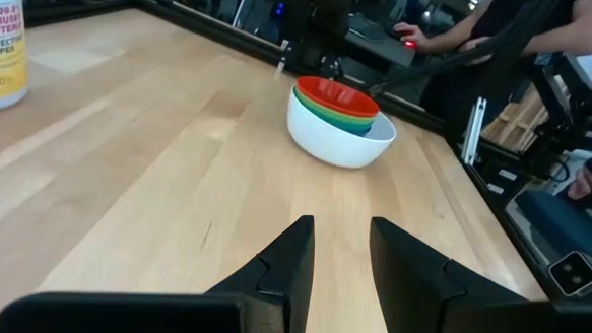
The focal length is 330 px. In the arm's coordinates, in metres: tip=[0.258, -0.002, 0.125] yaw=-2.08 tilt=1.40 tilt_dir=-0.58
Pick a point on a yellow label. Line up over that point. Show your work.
Yellow label: at (4, 44)
Spot straight below the gripper: below the picture
Error right in the picture ≈ -0.248 m
Error up in the picture ≈ 0.194 m
Picture right, in the arm's axes = (cos(yaw), sin(yaw)) = (cos(-2.08), sin(-2.08)) = (-0.487, -0.873)
Picture up, in the arm's axes = (-sin(yaw), cos(yaw)) = (0.873, -0.487)
Move = error right × picture right + error up × picture up = -0.248 × (-0.487, -0.873) + 0.194 × (0.873, -0.487) = (0.290, 0.122) m
Goal = tip + move = (0.258, -0.002) + (0.290, 0.122) = (0.548, 0.120) m
Distance to move = √(0.290² + 0.122²) = 0.315 m
Lined up already (within 0.02 m)? 0.315 ≥ 0.02, so no
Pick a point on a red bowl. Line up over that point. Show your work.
Red bowl: at (331, 93)
Spot straight below the gripper: below the picture
Error right in the picture ≈ 0.045 m
Error up in the picture ≈ 0.386 m
Picture right, in the arm's axes = (cos(yaw), sin(yaw)) = (cos(-2.08), sin(-2.08)) = (-0.487, -0.873)
Picture up, in the arm's axes = (-sin(yaw), cos(yaw)) = (0.873, -0.487)
Move = error right × picture right + error up × picture up = 0.045 × (-0.487, -0.873) + 0.386 × (0.873, -0.487) = (0.315, -0.227) m
Goal = tip + move = (0.258, -0.002) + (0.315, -0.227) = (0.573, -0.229) m
Distance to move = √(0.315² + (-0.227)²) = 0.388 m
Lined up already (within 0.02 m)? 0.388 ≥ 0.02, so no
